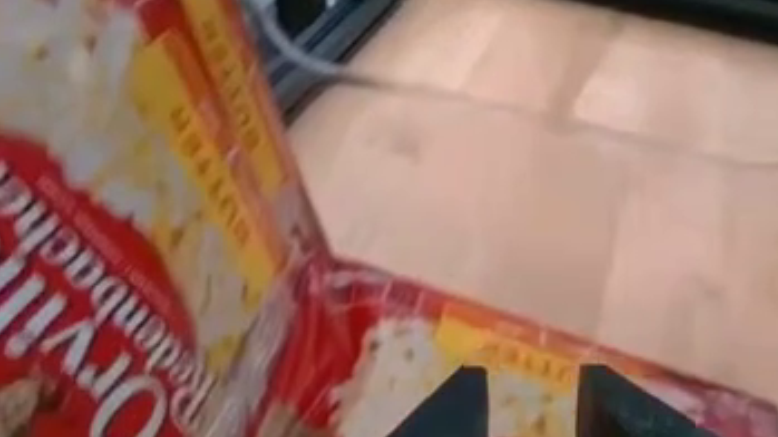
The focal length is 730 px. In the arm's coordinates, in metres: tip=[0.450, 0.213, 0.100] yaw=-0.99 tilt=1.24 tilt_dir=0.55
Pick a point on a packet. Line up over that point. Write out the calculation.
Packet: pixel (21, 253)
Going straight down, the gripper lands: below the image
Error right in the image ≈ -0.084 m
Error up in the image ≈ 0.021 m
Image right, in the arm's axes = (cos(yaw), sin(yaw)) = (cos(-0.99), sin(-0.99)) = (0.549, -0.836)
Image up, in the arm's axes = (-sin(yaw), cos(yaw)) = (0.836, 0.549)
Move = error right × image right + error up × image up = -0.084 × (0.549, -0.836) + 0.021 × (0.836, 0.549) = (-0.029, 0.082) m
Goal = tip + move = (0.450, 0.213) + (-0.029, 0.082) = (0.421, 0.295) m
Length of the move = √((-0.029)² + 0.082²) = 0.087 m
Lined up already (within 0.02 m)? 0.087 ≥ 0.02, so no
